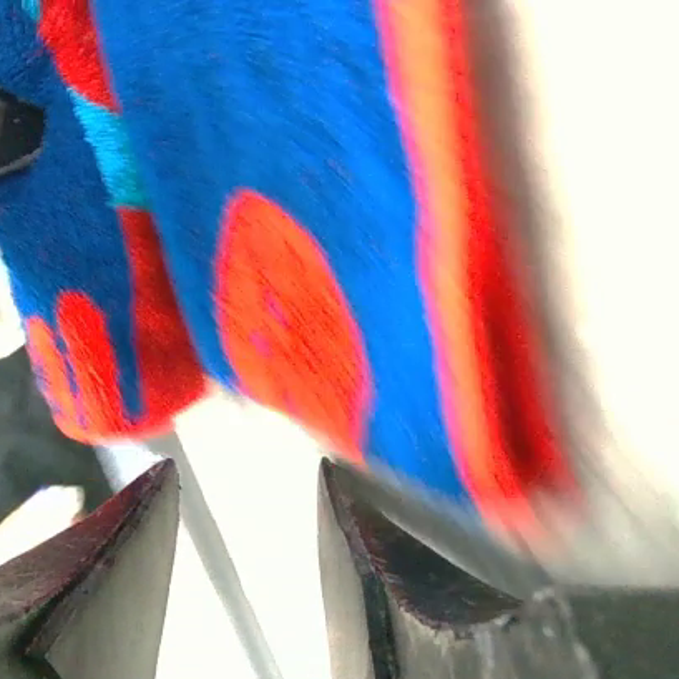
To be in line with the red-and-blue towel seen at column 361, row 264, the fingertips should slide 1.9 cm to the right.
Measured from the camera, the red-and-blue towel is 9.5 cm away.
